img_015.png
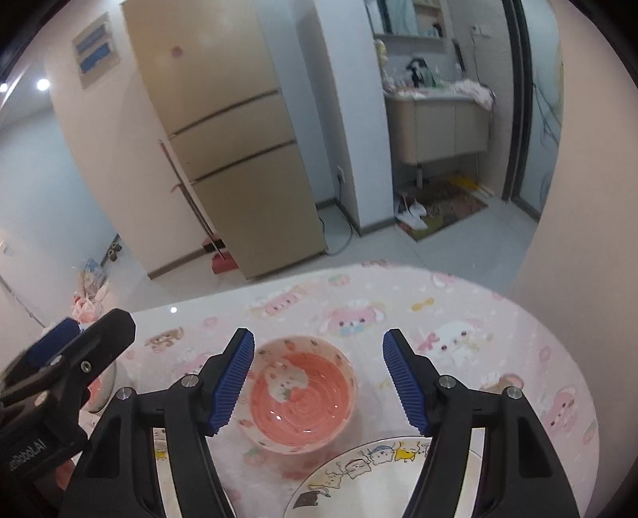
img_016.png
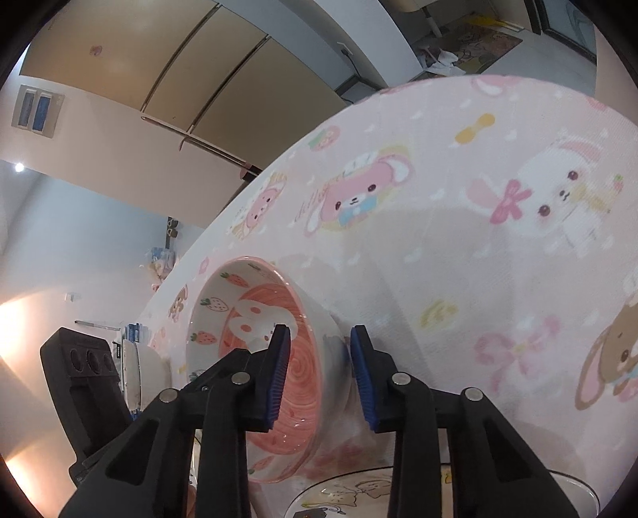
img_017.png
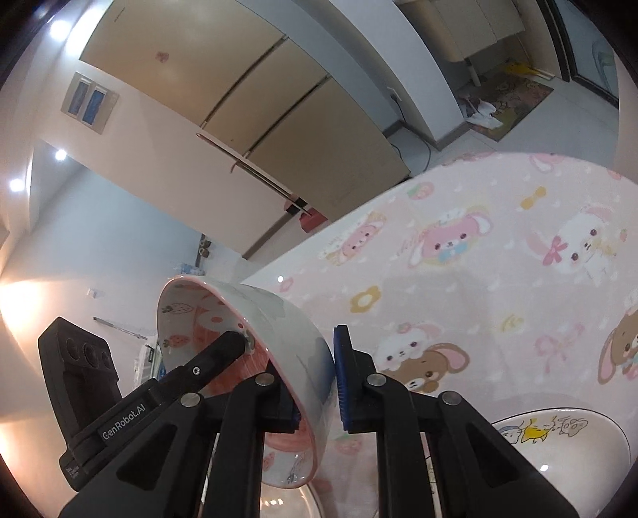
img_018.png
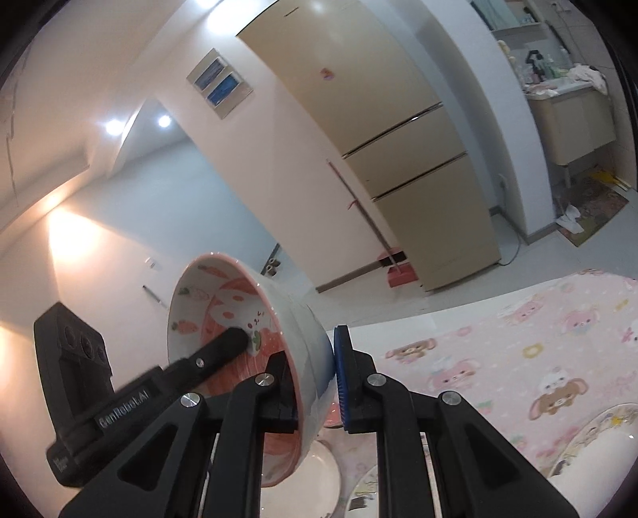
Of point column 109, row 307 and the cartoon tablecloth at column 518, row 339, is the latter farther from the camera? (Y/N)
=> N.
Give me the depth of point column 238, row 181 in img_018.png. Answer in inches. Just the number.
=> 66.3
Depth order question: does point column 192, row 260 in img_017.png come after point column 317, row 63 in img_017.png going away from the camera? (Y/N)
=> Y.
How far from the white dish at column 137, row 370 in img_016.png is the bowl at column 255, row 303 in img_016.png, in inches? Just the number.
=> 10.6
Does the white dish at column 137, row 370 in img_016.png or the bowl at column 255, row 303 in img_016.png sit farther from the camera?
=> white dish
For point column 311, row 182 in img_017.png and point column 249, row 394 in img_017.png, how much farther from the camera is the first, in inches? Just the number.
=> 41.3
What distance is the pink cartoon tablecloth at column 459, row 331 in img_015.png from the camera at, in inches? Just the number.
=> 10.4
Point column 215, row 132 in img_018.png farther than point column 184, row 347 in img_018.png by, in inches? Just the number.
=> 52.1
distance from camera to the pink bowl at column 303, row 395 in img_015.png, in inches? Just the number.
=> 9.6
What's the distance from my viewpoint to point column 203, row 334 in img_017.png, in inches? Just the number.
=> 5.7
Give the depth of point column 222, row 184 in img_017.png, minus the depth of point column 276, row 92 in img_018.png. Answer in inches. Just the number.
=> 10.7
